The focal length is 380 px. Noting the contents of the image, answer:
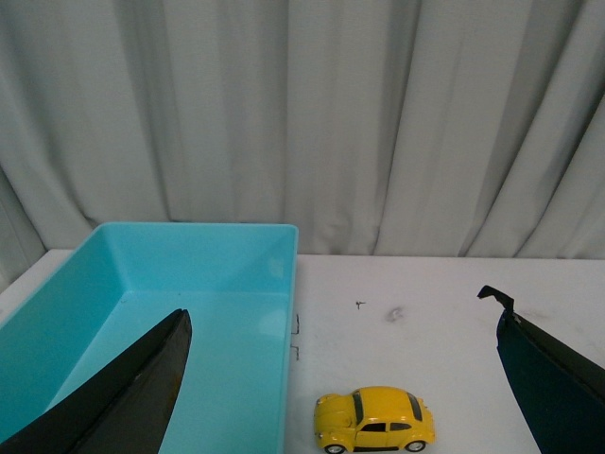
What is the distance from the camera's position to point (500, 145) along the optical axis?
18.46 inches

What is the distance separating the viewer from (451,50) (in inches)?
15.30

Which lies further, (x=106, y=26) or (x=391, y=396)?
(x=106, y=26)

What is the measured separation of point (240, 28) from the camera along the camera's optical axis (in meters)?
0.389

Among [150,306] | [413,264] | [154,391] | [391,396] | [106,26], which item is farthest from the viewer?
[413,264]

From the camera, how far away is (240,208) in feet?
1.702

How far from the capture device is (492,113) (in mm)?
430

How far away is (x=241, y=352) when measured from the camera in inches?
16.29

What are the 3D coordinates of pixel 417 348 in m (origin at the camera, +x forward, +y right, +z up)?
(0.424, 0.130, -0.131)

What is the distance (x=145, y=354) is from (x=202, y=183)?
43.2 centimetres

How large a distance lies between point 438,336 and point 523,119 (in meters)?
0.280

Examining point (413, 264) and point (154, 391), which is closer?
point (154, 391)

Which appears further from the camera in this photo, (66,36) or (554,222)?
(554,222)

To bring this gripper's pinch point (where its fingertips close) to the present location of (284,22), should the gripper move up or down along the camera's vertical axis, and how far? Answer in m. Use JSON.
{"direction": "up", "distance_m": 0.240}

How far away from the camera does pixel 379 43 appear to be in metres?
0.395

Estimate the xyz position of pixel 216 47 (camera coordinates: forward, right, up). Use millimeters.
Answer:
(395, -90, 194)

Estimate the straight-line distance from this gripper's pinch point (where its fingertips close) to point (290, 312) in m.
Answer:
0.231

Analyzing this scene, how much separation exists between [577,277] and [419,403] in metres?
0.380

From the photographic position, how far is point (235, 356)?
0.408 m

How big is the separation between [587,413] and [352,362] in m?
0.350

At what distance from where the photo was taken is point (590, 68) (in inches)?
15.85

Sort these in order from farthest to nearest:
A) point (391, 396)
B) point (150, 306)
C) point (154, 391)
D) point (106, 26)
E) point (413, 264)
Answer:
point (413, 264), point (150, 306), point (106, 26), point (391, 396), point (154, 391)

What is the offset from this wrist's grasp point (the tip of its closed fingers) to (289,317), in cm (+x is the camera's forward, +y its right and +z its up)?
(22.5, -2.0, -5.2)

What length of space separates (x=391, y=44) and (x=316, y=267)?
0.302 m

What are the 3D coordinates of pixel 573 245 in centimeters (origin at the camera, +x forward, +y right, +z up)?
(55.4, 40.2, -1.9)

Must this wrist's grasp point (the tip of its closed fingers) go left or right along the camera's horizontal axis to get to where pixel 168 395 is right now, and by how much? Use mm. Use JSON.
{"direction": "left", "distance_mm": 40}

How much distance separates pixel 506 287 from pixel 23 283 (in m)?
0.665
